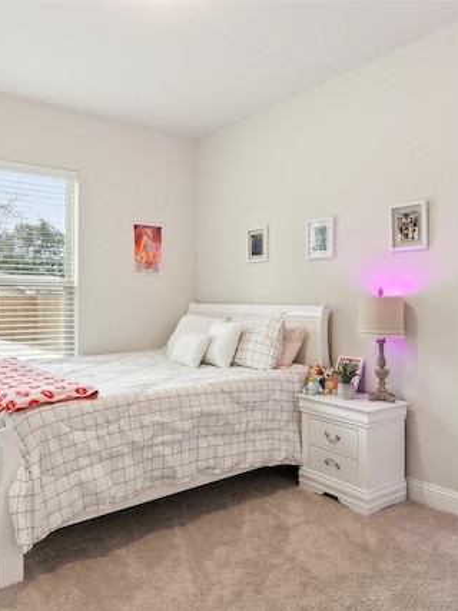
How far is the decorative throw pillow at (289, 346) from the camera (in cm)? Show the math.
Endpoints: (296, 325), (287, 367)
Physical span ≈ 29.2 cm
Apparent span = √((296 - 287)² + (367 - 325)²) = 43 px
Focal length ≈ 480 px
Depth = focal length × physical span / apparent span = 480 × 29.2 / 43 = 326.0 cm
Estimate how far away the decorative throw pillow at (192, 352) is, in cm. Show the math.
Endpoints: (195, 332), (184, 365)
Physical span ≈ 24.9 cm
Apparent span = √((195 - 184)² + (365 - 332)²) = 35 px
Depth = focal length × physical span / apparent span = 480 × 24.9 / 35 = 341.5 cm
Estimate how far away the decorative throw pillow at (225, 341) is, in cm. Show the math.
Endpoints: (228, 320), (215, 366)
Physical span ≈ 33.2 cm
Apparent span = √((228 - 215)² + (366 - 320)²) = 48 px
Depth = focal length × physical span / apparent span = 480 × 33.2 / 48 = 332.0 cm
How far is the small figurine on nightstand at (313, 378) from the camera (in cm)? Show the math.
Endpoints: (315, 365), (313, 395)
Physical span ≈ 18.6 cm
Apparent span = √((315 - 313)² + (395 - 365)²) = 30 px
Depth = focal length × physical span / apparent span = 480 × 18.6 / 30 = 297.6 cm
